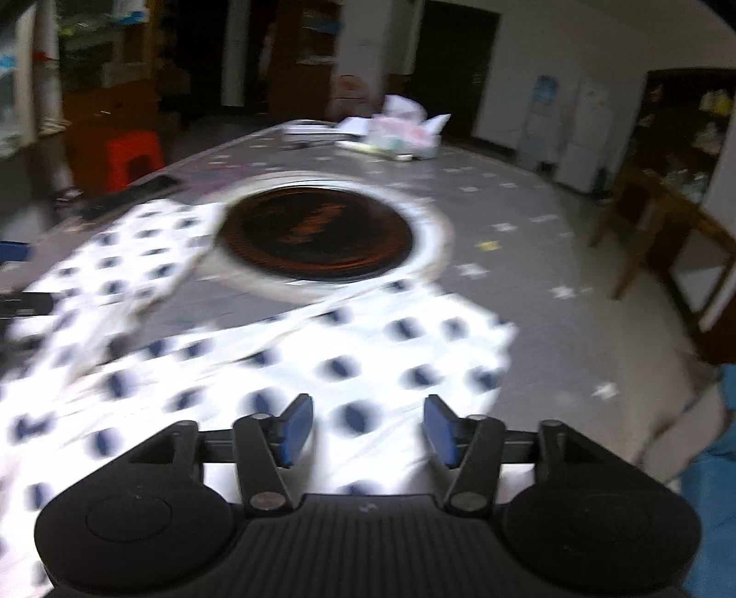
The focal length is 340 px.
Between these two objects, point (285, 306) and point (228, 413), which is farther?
point (285, 306)

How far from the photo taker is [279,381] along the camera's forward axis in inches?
7.84

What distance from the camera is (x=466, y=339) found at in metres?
0.250

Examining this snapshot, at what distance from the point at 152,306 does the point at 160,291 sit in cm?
1.4

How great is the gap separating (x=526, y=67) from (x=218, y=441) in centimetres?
489.2

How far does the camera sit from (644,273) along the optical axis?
6.942 feet

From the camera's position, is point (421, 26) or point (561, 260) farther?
point (421, 26)

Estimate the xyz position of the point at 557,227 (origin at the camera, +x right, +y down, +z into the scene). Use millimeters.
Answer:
(318, -154, 499)

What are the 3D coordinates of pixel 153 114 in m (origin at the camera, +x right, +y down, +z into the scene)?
(-1.417, -1.339, 1.613)

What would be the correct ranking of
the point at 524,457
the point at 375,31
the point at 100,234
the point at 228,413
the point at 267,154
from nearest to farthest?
1. the point at 524,457
2. the point at 228,413
3. the point at 100,234
4. the point at 267,154
5. the point at 375,31

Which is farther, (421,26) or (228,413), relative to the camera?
(421,26)

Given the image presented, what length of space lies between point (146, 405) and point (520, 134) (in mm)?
4839

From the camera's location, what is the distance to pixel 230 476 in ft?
0.463

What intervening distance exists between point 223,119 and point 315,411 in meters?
4.926

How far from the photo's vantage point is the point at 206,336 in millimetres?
213

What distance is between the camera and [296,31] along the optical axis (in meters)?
2.566

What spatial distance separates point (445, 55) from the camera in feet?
11.326

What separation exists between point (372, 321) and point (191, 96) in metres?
4.815

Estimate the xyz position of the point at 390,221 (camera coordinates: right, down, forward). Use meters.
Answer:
(0.026, -0.116, 0.402)

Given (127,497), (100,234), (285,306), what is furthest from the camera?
(100,234)

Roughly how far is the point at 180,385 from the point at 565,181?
14.778 feet

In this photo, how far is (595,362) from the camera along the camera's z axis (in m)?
0.263

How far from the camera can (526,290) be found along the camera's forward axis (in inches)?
13.01
